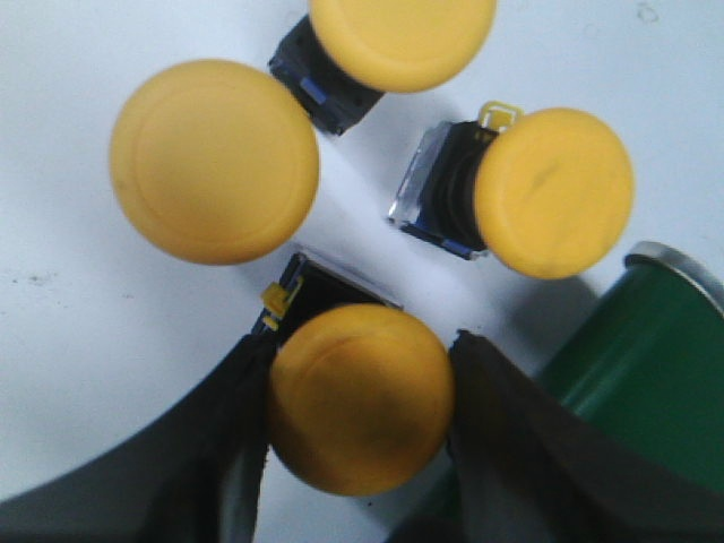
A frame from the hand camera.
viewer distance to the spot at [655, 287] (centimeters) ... 14.0
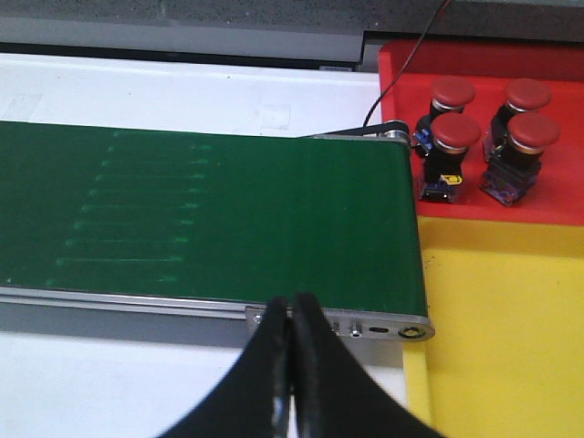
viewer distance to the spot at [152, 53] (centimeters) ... 55.1
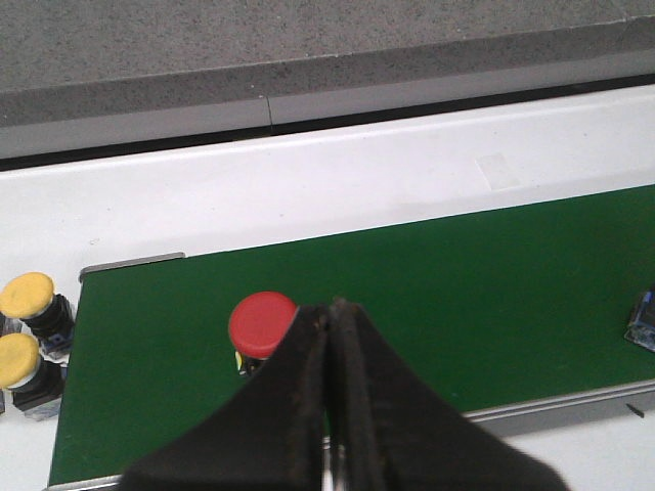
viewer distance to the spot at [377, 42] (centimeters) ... 50.3
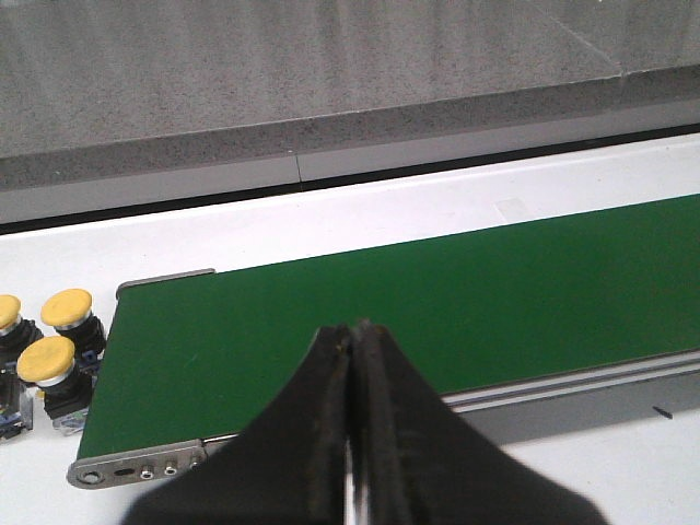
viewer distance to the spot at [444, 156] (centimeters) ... 65.2
